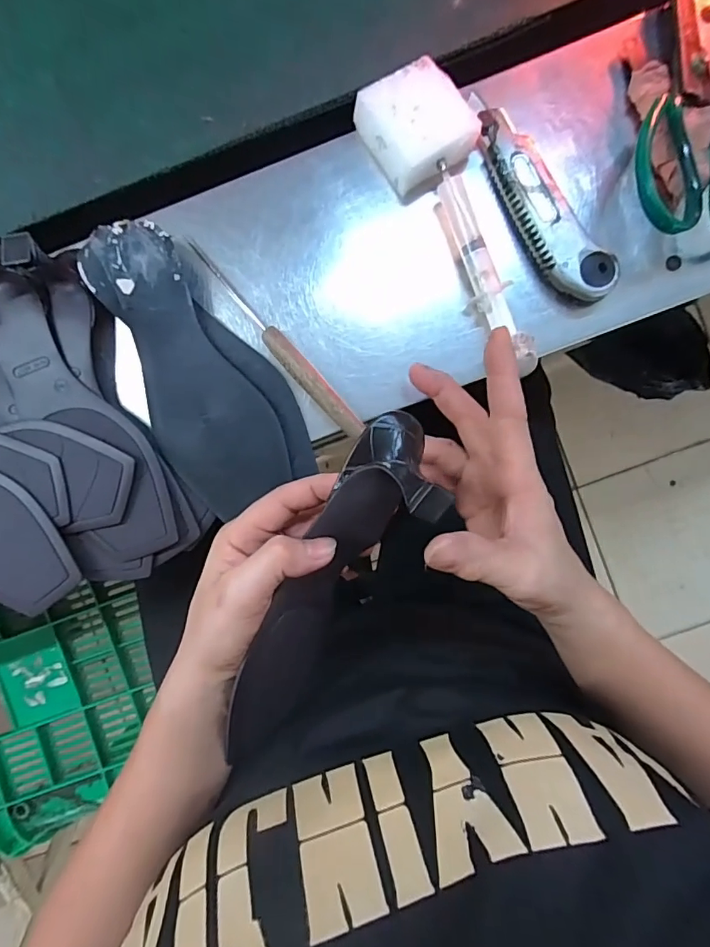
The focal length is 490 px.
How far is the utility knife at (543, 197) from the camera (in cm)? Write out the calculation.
Edge pixels: (468, 98), (609, 293)
Real size across the line of sight ~ 16.6 cm
Apparent size = sqrt((609 - 468)**2 + (293 - 98)**2) = 241 px
Distance from the camera = focal length * real size / apparent size = 490 * 16.6 / 241 = 33.8 cm
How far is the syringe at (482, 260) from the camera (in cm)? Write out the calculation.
Edge pixels: (437, 164), (528, 375)
Real size across the line of sight ~ 16.0 cm
Apparent size = sqrt((528 - 437)**2 + (375 - 164)**2) = 230 px
Distance from the camera = focal length * real size / apparent size = 490 * 16.0 / 230 = 34.1 cm
